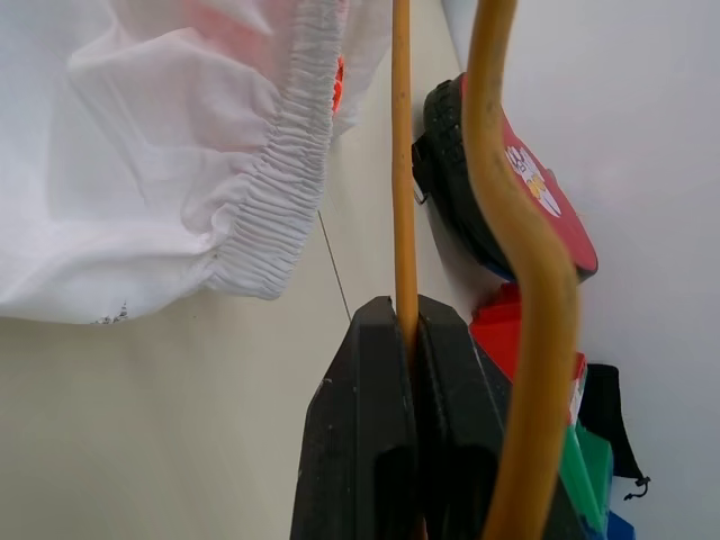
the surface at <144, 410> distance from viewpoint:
17.0 centimetres.
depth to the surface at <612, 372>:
59.0 centimetres.
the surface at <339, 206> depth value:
32.2 centimetres.
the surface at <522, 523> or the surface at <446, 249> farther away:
The surface at <446, 249>.
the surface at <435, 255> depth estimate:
43.7 centimetres.
